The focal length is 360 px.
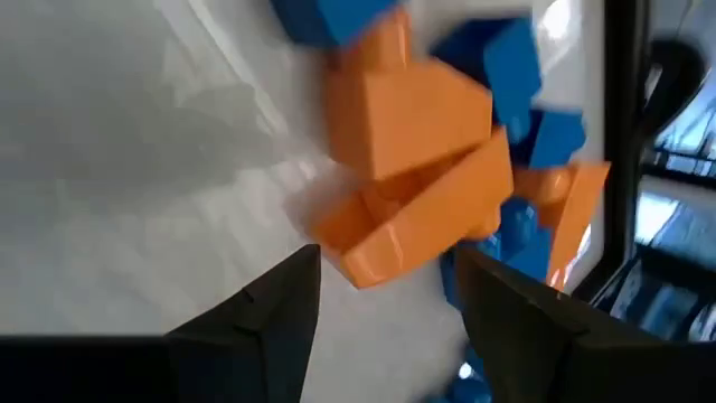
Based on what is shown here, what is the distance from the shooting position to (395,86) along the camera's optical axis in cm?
12.3

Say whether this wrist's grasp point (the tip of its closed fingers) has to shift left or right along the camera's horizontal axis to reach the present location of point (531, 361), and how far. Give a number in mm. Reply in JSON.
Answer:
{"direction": "right", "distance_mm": 24}

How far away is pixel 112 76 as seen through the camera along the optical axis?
107mm

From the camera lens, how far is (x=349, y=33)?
0.109 metres

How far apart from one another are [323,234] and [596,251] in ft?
1.038

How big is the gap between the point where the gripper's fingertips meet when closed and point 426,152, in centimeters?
5.1

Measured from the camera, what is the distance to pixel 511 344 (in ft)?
0.258

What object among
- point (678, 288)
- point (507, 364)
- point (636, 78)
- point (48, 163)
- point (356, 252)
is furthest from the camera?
point (678, 288)

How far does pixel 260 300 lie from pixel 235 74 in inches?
3.44

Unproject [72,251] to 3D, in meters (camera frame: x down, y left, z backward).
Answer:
(0.016, 0.092, -0.116)

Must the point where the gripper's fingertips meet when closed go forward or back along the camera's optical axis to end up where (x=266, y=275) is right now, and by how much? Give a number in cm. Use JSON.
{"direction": "back", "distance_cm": 2.8}

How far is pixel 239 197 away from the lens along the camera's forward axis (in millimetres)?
141

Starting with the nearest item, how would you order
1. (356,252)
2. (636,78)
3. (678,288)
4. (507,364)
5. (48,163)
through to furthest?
(507,364) → (48,163) → (356,252) → (636,78) → (678,288)

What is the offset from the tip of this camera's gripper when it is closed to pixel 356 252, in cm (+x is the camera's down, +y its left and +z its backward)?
(0.1, 1.1, -3.0)

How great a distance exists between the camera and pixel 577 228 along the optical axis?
24.0cm

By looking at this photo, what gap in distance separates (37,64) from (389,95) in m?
0.101

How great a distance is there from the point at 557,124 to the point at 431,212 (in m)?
0.089

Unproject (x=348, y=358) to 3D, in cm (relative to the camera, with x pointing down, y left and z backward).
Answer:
(8.9, 0.5, -20.5)

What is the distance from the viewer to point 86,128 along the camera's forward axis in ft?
0.355

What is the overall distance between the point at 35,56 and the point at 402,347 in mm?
220

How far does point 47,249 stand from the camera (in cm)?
11.3

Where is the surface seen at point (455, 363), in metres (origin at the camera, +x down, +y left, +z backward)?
(0.122, -0.075, -0.273)

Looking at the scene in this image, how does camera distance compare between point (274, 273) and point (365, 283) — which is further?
point (365, 283)

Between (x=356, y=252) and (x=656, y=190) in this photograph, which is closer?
(x=356, y=252)

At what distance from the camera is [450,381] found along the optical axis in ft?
0.908

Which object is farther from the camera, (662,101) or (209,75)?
(662,101)

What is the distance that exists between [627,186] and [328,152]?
284mm
